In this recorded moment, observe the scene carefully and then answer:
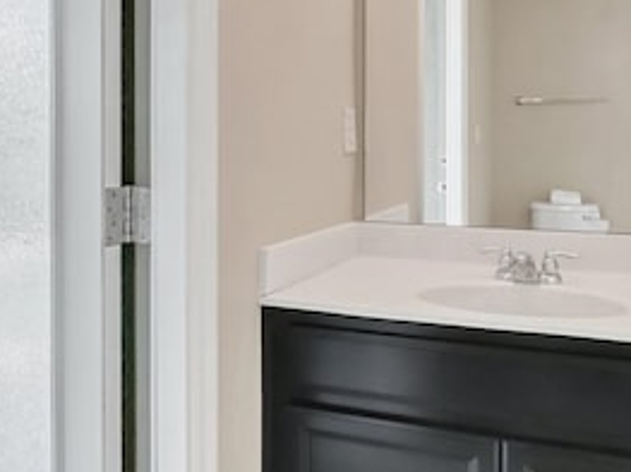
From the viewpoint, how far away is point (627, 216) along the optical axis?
190 centimetres

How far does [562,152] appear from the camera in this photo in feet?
6.51

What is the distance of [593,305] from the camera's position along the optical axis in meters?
1.65

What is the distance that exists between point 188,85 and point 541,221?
3.84 ft

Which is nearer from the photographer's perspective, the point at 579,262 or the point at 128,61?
the point at 128,61

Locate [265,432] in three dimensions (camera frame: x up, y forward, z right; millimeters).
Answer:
(-449, 1672, -115)

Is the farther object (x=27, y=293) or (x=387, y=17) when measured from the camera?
(x=387, y=17)

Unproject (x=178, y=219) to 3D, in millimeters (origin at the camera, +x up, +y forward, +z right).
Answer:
(39, 1344, -265)

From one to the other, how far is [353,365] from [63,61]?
896mm

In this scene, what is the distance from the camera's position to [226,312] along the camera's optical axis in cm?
148

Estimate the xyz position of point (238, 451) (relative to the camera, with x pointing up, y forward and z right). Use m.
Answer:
(-0.46, 1.57, -0.17)

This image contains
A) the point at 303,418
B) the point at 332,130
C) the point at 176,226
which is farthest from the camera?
the point at 332,130

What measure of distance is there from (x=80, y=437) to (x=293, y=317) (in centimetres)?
50

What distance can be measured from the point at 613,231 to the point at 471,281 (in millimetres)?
436

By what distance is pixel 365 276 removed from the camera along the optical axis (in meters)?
1.87

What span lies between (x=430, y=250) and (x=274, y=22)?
865 mm

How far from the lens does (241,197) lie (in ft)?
4.92

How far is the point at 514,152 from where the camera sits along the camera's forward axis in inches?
80.0

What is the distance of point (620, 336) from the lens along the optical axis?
4.38 ft

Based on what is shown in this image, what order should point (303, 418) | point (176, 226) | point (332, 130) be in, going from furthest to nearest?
point (332, 130) → point (303, 418) → point (176, 226)

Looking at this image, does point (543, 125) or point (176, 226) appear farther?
point (543, 125)

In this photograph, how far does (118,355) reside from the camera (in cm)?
142

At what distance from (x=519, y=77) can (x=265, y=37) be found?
86 cm
